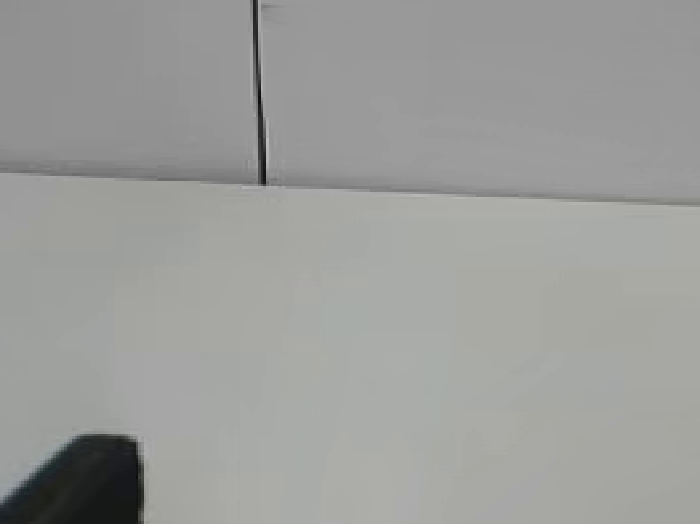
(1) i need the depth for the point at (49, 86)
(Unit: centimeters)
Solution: approx. 60.1 centimeters
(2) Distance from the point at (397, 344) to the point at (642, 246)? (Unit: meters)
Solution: approx. 0.129 meters
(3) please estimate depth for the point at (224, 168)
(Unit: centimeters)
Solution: approx. 61.8 centimeters
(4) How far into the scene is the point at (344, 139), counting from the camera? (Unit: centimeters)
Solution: approx. 60.2 centimeters
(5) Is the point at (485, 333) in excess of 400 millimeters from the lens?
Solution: yes
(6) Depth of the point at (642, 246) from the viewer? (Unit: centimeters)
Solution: approx. 56.9 centimeters
